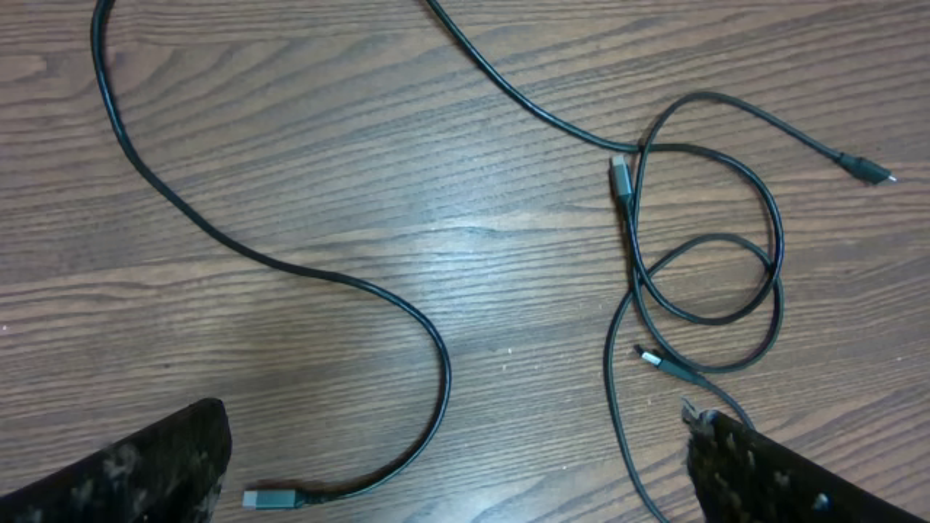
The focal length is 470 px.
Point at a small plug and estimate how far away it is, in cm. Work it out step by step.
Pixel: (860, 166)
Endpoints: (838, 157), (889, 182)
Size in the image = √((889 - 838)² + (182 - 157)²) = 57 px
Physical size ≈ 4.0 cm
Distance from the camera = focal length · physical size / size in the image = 470 · 4.0 / 57 = 33.0 cm
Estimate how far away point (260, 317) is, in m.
0.271
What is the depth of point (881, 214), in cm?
34.1
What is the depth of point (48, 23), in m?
0.264
